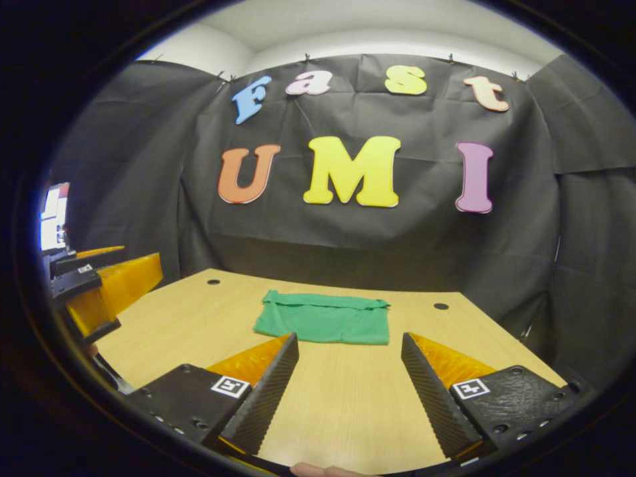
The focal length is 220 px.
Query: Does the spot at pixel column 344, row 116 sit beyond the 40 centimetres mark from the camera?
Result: yes
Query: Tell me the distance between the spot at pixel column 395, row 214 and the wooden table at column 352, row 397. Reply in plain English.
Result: About 62.2 centimetres, straight-line.
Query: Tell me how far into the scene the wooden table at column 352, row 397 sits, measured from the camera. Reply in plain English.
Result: About 26.5 centimetres.
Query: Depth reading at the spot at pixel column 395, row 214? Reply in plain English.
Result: Depth: 68.4 centimetres.
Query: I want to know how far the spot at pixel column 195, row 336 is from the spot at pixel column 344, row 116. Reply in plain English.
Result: It's about 97.8 centimetres.
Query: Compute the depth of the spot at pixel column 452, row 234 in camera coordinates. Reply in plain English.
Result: It's 63.5 centimetres away.
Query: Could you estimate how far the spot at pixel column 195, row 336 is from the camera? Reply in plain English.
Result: I'd say 39.7 centimetres.
